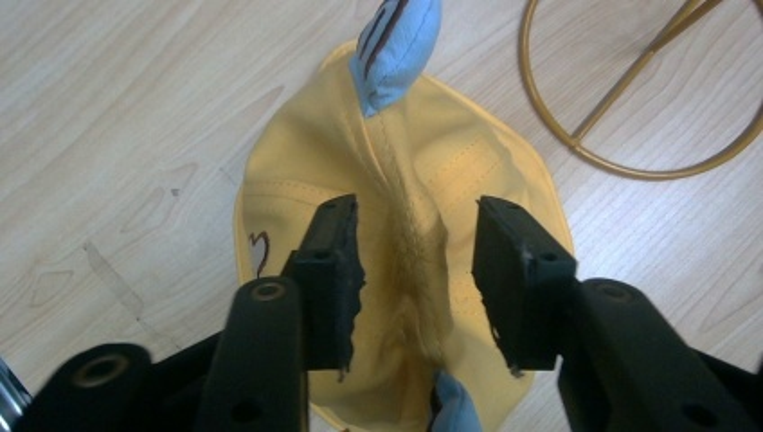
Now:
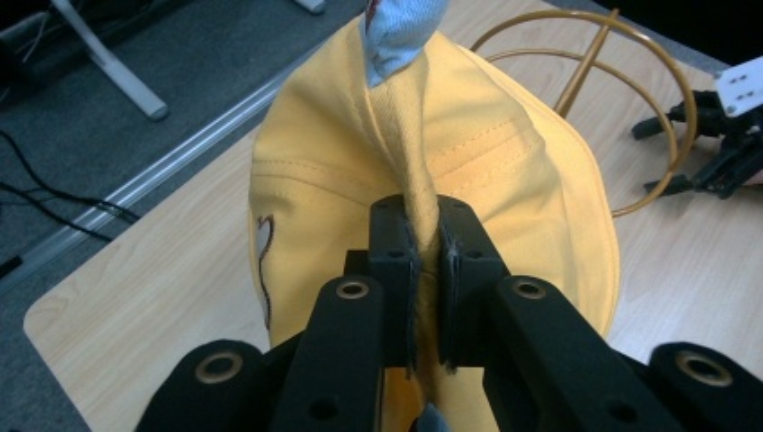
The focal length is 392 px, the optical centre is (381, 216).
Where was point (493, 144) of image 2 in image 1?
moved
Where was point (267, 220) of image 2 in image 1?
moved
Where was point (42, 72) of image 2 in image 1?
out of view
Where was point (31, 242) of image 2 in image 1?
out of view
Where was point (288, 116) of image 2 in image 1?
moved
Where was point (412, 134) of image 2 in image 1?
moved
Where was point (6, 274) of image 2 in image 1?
out of view
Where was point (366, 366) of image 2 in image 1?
on the gripper
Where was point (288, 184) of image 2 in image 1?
moved
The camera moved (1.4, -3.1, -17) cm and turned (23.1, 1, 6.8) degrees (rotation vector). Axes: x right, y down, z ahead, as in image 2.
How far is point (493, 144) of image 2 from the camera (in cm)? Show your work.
Same point in image 1: it moved, so can't triangulate
Depth by eye ≈ 13.6 cm
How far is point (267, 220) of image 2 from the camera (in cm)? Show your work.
Same point in image 1: it moved, so can't triangulate
Depth by eye ≈ 14.4 cm
